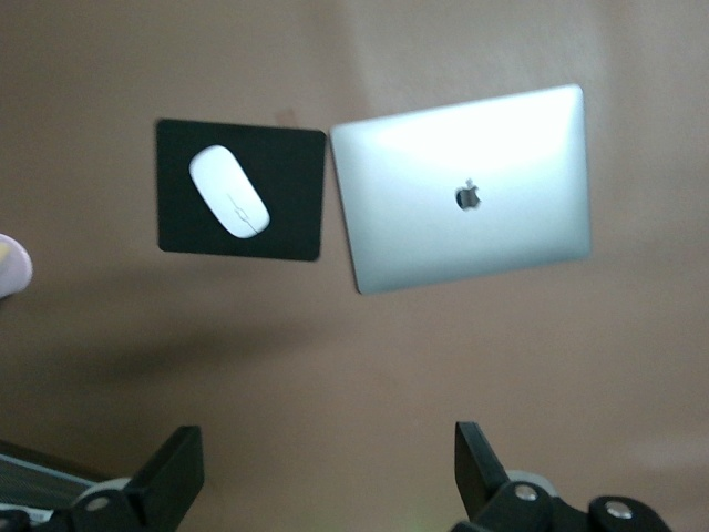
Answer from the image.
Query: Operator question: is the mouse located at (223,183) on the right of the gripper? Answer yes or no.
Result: No.
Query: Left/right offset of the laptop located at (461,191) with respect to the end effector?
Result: 13.7 centimetres right to line up with the laptop located at (461,191).
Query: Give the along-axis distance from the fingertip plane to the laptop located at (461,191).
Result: About 37.7 centimetres, forward only.
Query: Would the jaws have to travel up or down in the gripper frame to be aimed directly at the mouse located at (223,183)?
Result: In the end effector's frame, the vertical direction toward the mouse located at (223,183) is up.
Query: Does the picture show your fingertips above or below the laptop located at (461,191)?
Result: In the picture, the fingertips are below the laptop located at (461,191).
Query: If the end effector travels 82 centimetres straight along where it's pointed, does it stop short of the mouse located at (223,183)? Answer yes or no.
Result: No.
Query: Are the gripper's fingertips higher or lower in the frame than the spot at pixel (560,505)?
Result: The gripper's fingertips are higher in the frame.
